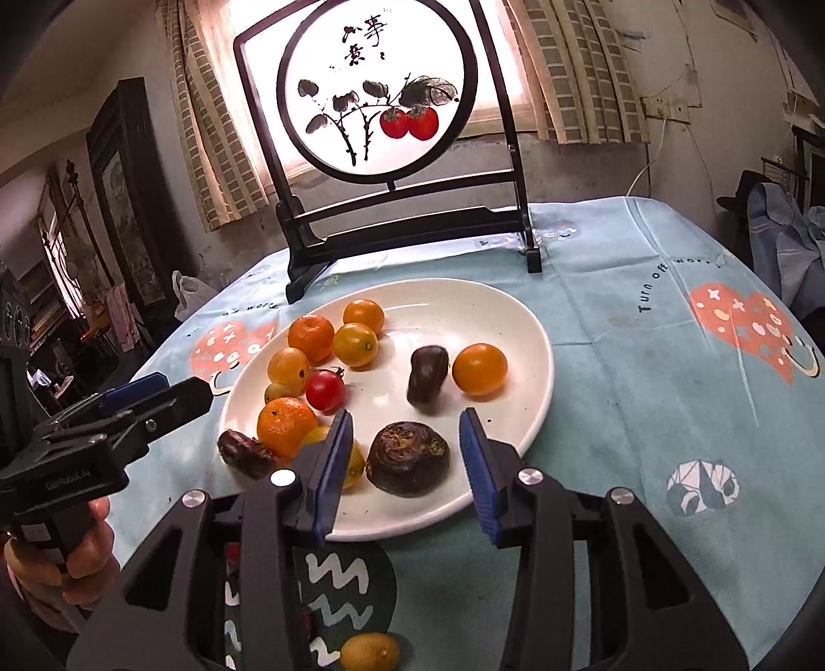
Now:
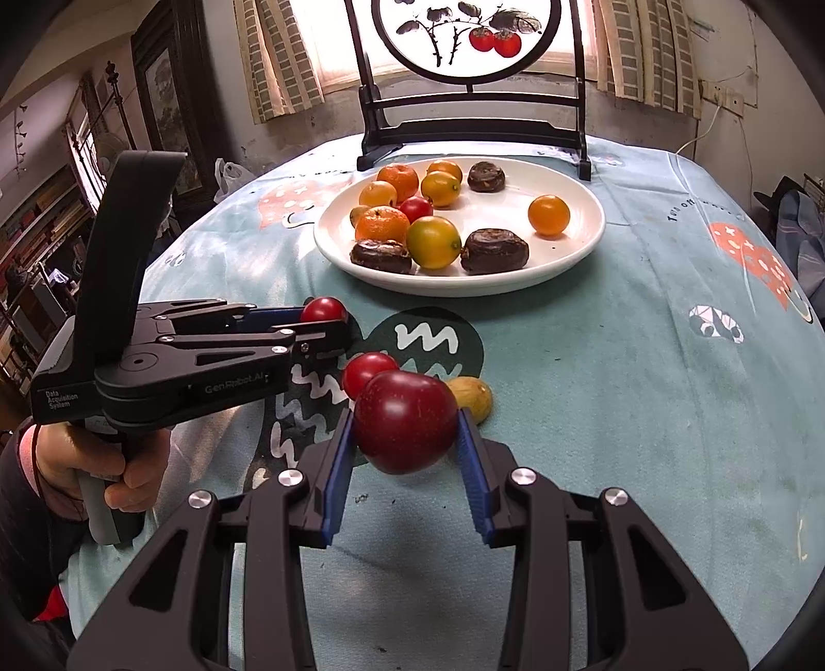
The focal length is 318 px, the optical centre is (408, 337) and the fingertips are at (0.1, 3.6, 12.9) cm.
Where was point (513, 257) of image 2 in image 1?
[429, 474]
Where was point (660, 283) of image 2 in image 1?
[632, 441]
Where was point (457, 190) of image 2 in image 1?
[372, 347]
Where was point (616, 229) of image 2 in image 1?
[575, 354]
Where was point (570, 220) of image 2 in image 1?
[508, 369]
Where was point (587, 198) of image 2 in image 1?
[529, 325]
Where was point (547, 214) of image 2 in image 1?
[477, 372]
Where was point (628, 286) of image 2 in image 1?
[589, 455]
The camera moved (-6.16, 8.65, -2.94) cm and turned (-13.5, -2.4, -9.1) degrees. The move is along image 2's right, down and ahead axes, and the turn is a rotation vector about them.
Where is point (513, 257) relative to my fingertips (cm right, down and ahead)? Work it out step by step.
Same point in image 1: (429, 474)
Lens distortion: too large to triangulate
Estimated depth ≈ 19.6 cm
Right of the camera ≈ 6.9 cm
Down from the camera ≈ -5.2 cm
Offset = (right, down, depth) - fingertips = (6.9, -5.2, 19.6) - (0.1, 3.6, 12.9) = (6.8, -8.8, 6.7) cm
Would closing now pinch that exact spot? no
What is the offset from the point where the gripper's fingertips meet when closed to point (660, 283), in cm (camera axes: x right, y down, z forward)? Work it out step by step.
Same point in image 1: (632, 441)
Lens distortion: too large to triangulate
Estimated depth ≈ 18.0 cm
Right of the camera ≈ 18.9 cm
Down from the camera ≈ -4.0 cm
Offset = (right, down, depth) - fingertips = (18.9, -4.0, 18.0) - (0.1, 3.6, 12.9) = (18.8, -7.6, 5.1) cm
Would closing now pinch that exact spot? no
